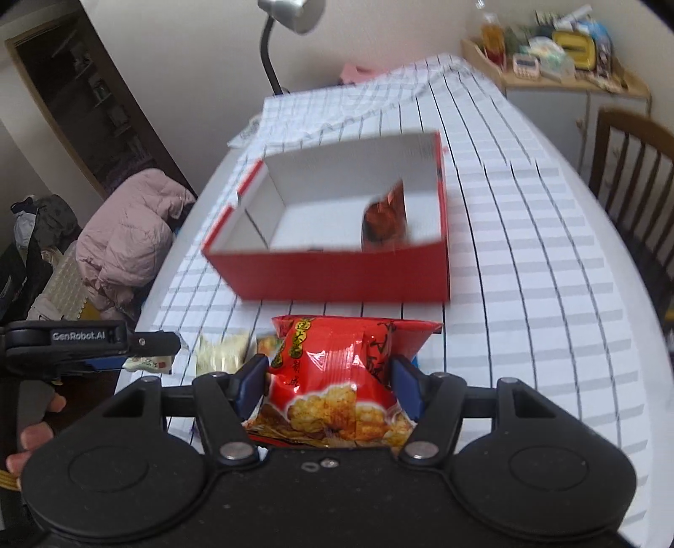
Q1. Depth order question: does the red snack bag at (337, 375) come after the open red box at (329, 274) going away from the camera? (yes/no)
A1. No.

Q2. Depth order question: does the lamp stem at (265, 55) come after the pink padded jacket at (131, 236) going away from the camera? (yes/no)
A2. No.

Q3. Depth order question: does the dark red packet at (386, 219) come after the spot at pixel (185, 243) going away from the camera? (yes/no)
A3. No.

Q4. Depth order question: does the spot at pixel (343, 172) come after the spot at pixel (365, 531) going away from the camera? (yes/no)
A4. Yes.

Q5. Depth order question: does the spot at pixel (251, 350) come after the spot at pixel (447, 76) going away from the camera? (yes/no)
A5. No.

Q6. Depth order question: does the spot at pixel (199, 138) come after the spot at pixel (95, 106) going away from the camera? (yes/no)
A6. No.

